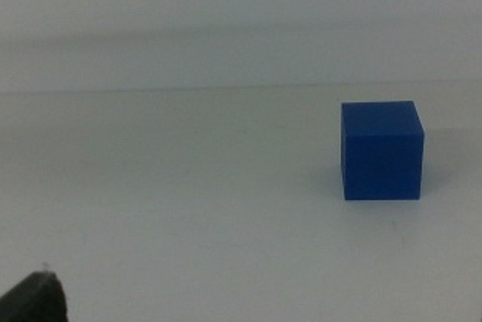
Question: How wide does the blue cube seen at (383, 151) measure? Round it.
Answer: about 2 inches

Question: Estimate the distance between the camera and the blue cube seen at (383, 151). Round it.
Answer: about 17 inches

